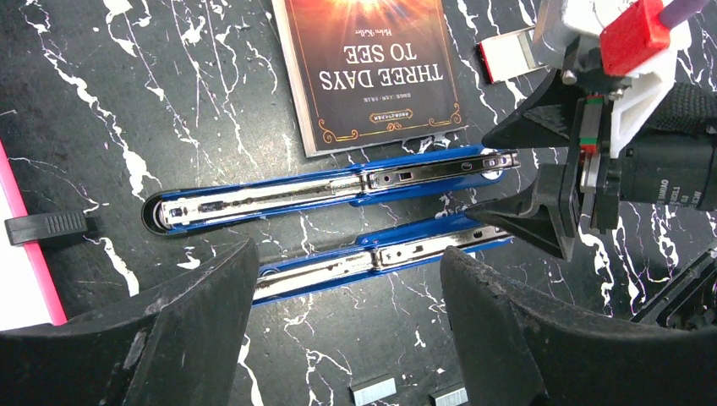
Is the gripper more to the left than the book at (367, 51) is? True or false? true
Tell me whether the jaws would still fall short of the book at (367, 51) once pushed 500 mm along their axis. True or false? false
